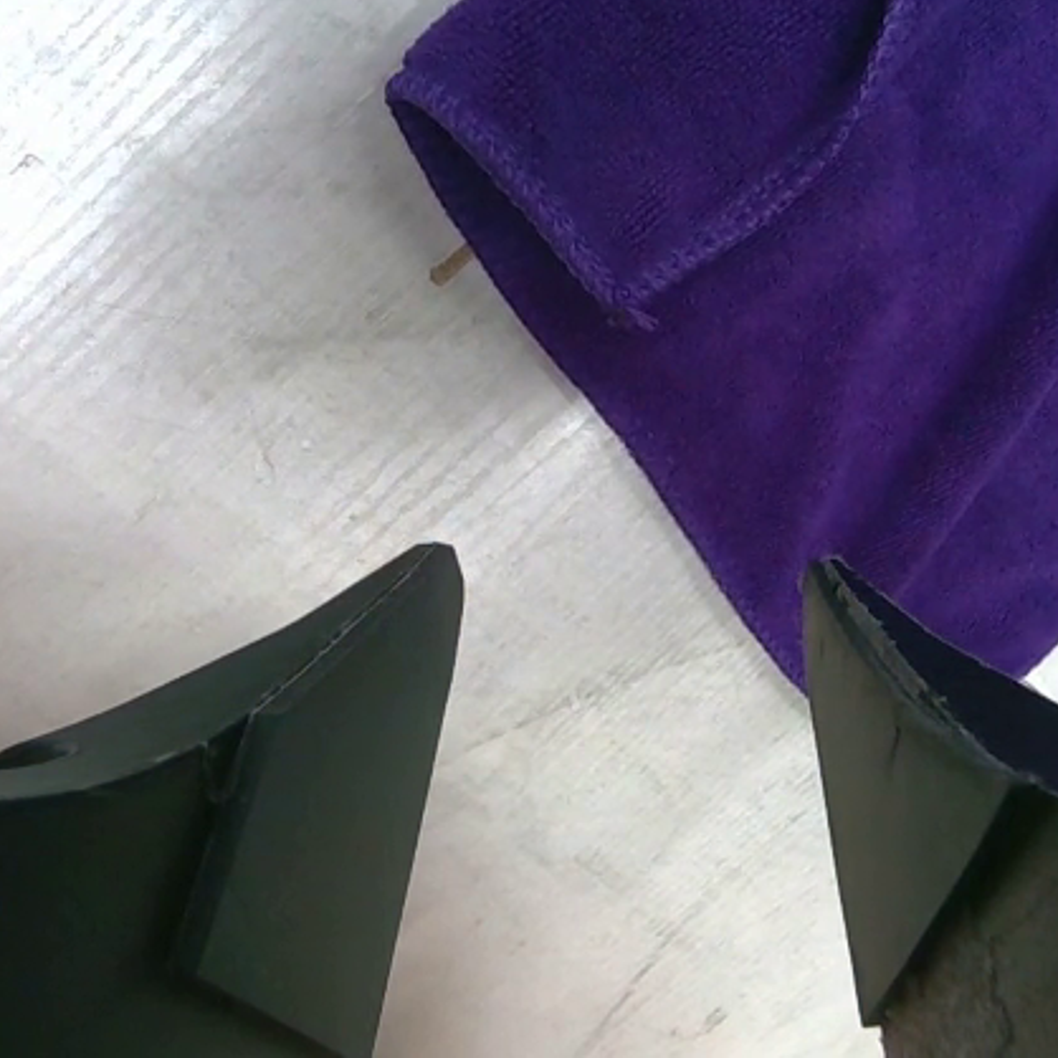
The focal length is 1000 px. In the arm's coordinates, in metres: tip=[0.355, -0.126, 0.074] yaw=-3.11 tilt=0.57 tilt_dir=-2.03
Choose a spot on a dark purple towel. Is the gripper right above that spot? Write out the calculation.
Dark purple towel: pixel (945, 196)
Spot straight below the gripper: (553, 436)
Gap right in the picture ~ 0.081 m
Gap up in the picture ~ 0.045 m
Picture right, in the arm's axes = (cos(yaw), sin(yaw)) = (cos(-3.11), sin(-3.11)) = (-1.000, -0.032)
Picture up, in the arm's axes = (-sin(yaw), cos(yaw)) = (0.032, -1.000)
Move = gap right * picture right + gap up * picture up = 0.081 * (-1.000, -0.032) + 0.045 * (0.032, -1.000) = (-0.080, -0.048) m
New position = tip + move = (0.355, -0.126) + (-0.080, -0.048) = (0.275, -0.174) m
Length of the move = sqrt((-0.080)**2 + (-0.048)**2) = 0.093 m
Lined up (within 0.02 m)? 0.093 >= 0.02, so no
